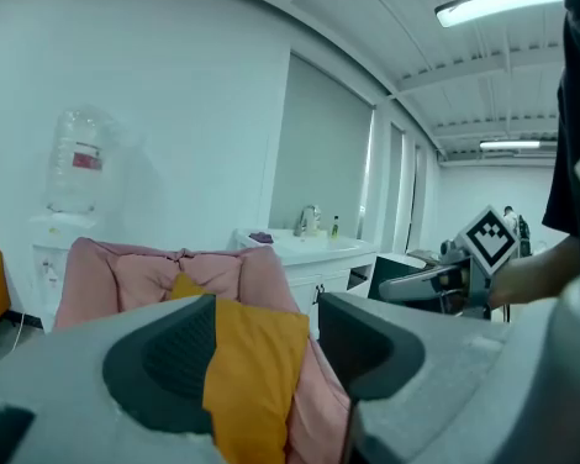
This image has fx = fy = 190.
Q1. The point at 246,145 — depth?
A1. about 114.7 cm

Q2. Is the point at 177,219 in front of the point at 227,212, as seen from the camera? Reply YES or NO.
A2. YES

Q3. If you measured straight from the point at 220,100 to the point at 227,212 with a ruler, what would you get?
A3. about 75.8 cm

